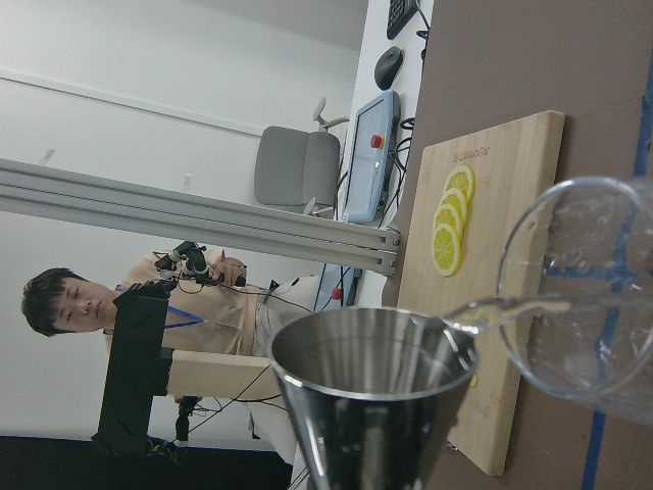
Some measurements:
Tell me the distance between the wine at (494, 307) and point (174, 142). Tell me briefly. They're about 2519 mm apart.
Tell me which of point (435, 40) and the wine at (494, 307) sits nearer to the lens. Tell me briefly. It's the wine at (494, 307).
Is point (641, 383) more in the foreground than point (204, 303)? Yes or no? yes
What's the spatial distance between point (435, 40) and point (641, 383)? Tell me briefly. About 676 mm, straight-line.
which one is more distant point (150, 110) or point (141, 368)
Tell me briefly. Point (150, 110) is further.
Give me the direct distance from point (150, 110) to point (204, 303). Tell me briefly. Just about 1236 mm.
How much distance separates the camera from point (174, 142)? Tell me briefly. Estimated at 2472 mm.
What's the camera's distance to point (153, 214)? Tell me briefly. 606 mm or so.
